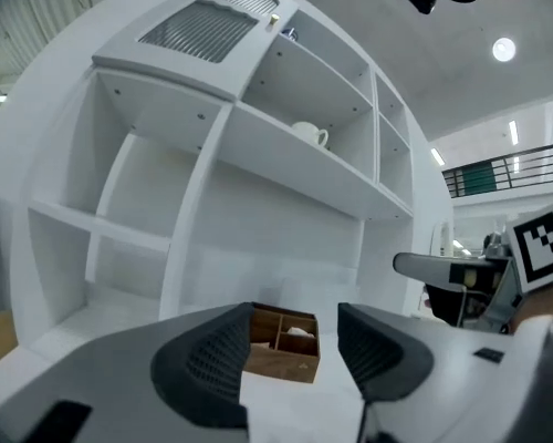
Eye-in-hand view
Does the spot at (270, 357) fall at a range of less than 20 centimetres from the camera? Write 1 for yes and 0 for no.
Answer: 0
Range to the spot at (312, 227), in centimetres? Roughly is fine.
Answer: ~64 centimetres
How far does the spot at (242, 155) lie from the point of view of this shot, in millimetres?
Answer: ~425 millimetres
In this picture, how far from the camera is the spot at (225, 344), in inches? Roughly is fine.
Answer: ~3 inches
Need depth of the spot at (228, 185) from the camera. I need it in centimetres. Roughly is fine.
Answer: ~53 centimetres
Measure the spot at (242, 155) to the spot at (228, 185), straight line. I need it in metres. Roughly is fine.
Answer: ~0.13 metres
